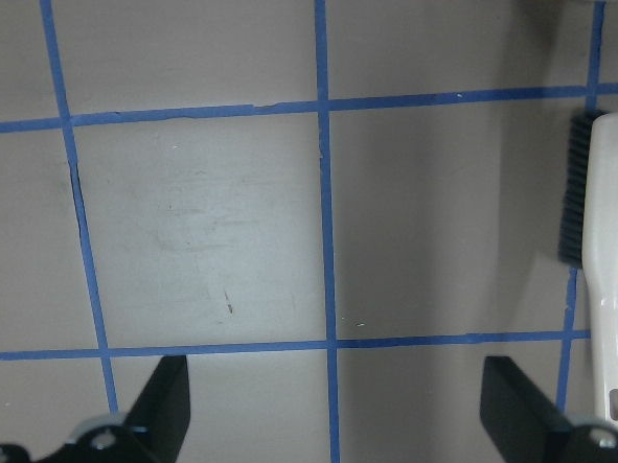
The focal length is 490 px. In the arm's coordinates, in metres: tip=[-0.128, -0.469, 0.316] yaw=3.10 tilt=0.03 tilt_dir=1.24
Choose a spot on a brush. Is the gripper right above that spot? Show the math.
Brush: pixel (592, 240)
Going straight down, the gripper lands at: (322, 212)
Gap right in the image ≈ 0.228 m
Gap up in the image ≈ -0.018 m
Image right, in the arm's axes = (cos(yaw), sin(yaw)) = (cos(3.10), sin(3.10)) = (-0.999, 0.042)
Image up, in the arm's axes = (-sin(yaw), cos(yaw)) = (-0.042, -0.999)
Move = gap right × image right + gap up × image up = 0.228 × (-0.999, 0.042) + (-0.018) × (-0.042, -0.999) = (-0.227, 0.028) m
Goal = tip + move = (-0.128, -0.469) + (-0.227, 0.028) = (-0.355, -0.441) m
Distance to move = √((-0.227)² + 0.028²) = 0.229 m
Lined up (within 0.02 m)? 0.229 ≥ 0.02, so no
